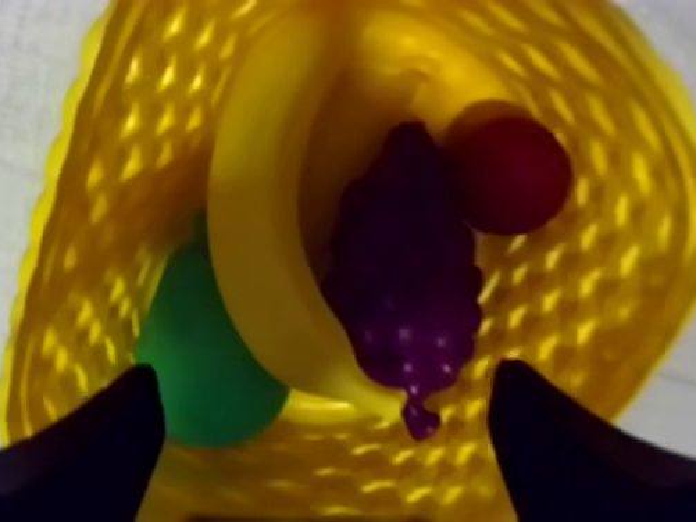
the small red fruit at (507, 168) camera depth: 18 cm
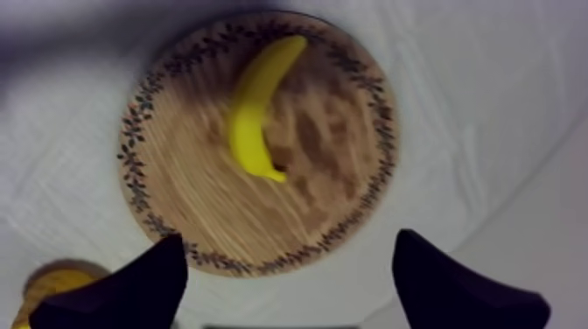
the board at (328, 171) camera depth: 37 cm
